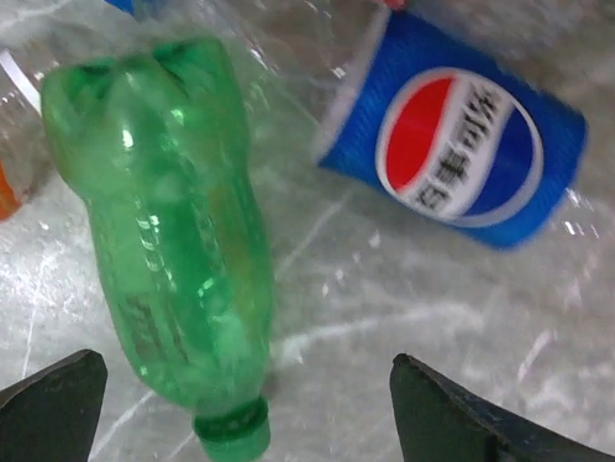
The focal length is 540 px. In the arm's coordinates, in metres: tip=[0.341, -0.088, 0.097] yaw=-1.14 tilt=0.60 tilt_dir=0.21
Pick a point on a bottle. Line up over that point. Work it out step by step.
Bottle: pixel (143, 110)
Where the gripper would land: (237, 327)
Offset right in the picture ≈ -0.025 m
Offset up in the picture ≈ 0.067 m
Picture right, in the arm's axes = (cos(yaw), sin(yaw)) = (cos(-1.14), sin(-1.14)) = (0.418, -0.909)
Picture up, in the arm's axes = (-sin(yaw), cos(yaw)) = (0.909, 0.418)
Move = offset right · picture right + offset up · picture up = -0.025 · (0.418, -0.909) + 0.067 · (0.909, 0.418) = (0.050, 0.051) m
Goal = tip + move = (0.341, -0.088) + (0.050, 0.051) = (0.391, -0.037) m
Length of the move = √(0.050² + 0.051²) = 0.071 m
Lined up before the move (within 0.02 m)? 0.071 ≥ 0.02, so no
